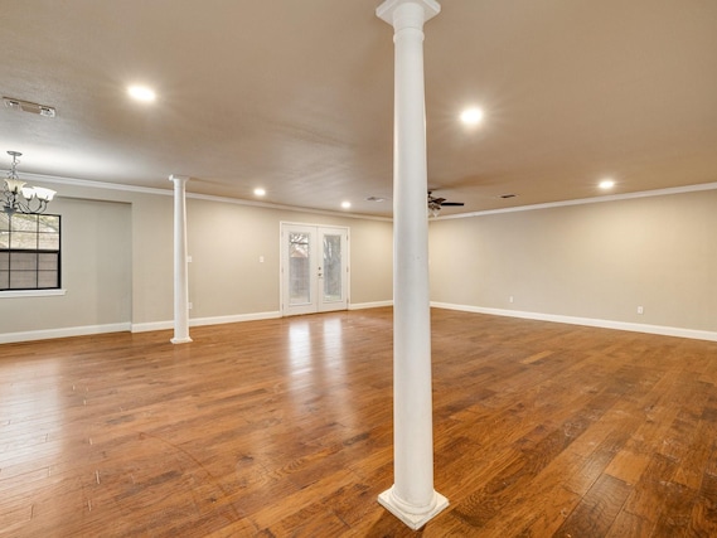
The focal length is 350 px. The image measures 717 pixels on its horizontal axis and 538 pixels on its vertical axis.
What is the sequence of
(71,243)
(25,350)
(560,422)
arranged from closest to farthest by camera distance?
(560,422), (25,350), (71,243)

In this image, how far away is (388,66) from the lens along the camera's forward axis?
7.48 ft

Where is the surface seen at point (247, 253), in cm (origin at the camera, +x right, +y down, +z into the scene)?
(-233, -32, 748)

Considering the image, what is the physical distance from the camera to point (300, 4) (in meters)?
1.73

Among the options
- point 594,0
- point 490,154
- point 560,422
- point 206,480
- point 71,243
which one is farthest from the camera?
point 71,243

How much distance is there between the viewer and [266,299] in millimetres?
7754

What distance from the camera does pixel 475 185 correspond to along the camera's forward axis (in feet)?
19.1

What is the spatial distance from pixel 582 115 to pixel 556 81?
29.9 inches

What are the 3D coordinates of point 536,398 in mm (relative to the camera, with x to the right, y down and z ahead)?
(1640, 1197, 3238)

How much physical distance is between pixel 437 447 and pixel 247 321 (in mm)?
5697

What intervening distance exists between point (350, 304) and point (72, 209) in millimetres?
5890

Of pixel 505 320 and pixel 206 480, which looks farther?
pixel 505 320

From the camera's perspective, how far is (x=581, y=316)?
6.96 meters

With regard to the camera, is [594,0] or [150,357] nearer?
[594,0]

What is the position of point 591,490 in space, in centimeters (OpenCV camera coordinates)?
(129, 122, 193)

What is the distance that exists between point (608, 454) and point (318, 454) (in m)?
1.91

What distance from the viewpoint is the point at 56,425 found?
279 cm

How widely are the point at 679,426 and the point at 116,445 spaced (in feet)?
13.6

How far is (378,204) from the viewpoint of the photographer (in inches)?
302

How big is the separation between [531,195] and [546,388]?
4280 mm

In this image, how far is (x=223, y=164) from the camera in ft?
15.4

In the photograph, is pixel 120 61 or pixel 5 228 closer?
pixel 120 61

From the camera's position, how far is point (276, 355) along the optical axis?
4737 millimetres
